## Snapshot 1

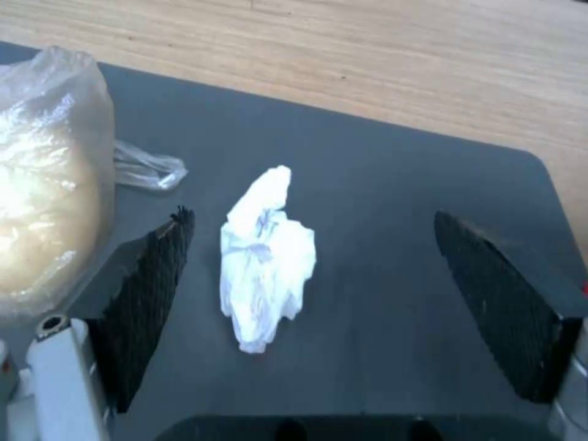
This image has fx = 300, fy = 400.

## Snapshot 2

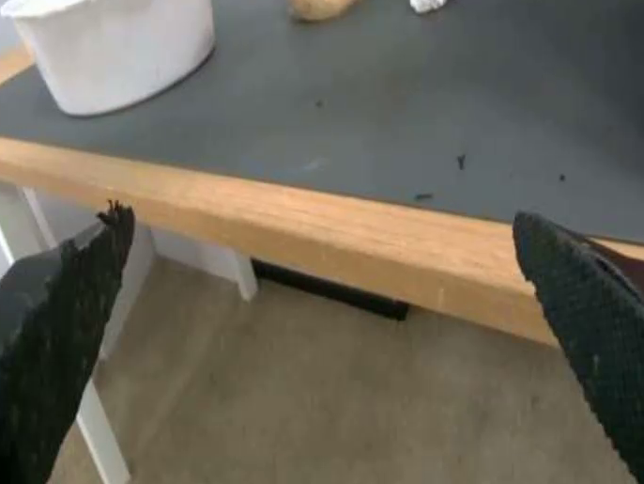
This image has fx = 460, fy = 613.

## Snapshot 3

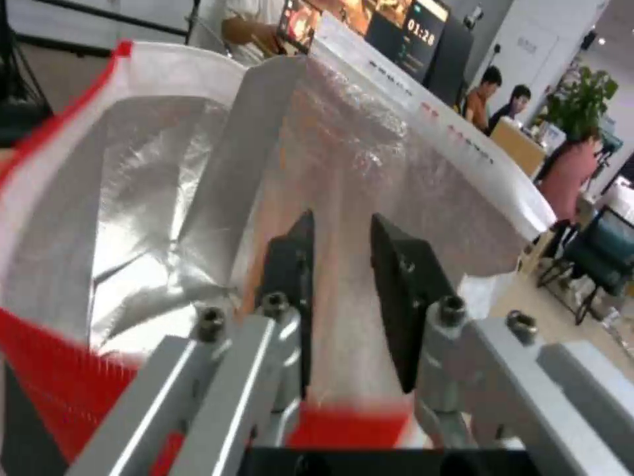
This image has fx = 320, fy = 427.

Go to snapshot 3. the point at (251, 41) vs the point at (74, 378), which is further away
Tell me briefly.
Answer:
Looks like the point at (251, 41).
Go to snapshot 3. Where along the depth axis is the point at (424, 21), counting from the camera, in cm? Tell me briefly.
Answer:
About 128.7 cm.
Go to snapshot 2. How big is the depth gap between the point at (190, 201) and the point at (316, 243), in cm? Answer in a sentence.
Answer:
The point at (190, 201) is 5.2 cm farther back.
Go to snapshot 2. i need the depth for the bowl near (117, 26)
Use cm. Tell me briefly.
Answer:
About 40.7 cm from the camera.
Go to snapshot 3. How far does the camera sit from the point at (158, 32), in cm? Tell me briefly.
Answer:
Roughly 269.3 cm from the viewpoint.
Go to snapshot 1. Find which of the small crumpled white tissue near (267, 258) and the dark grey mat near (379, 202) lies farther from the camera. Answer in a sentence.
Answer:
That would be the dark grey mat.
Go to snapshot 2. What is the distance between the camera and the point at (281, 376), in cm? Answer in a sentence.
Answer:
The depth is 125.3 cm.
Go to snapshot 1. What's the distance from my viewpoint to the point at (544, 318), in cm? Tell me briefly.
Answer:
Around 7.2 cm.
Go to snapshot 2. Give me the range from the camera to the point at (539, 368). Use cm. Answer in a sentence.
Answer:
The depth is 114.2 cm.
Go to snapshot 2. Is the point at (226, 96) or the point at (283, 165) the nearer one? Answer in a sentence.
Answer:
The point at (283, 165) is nearer the lens.
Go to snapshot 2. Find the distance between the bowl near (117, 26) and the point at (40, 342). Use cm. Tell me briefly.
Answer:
Just about 39.1 cm.
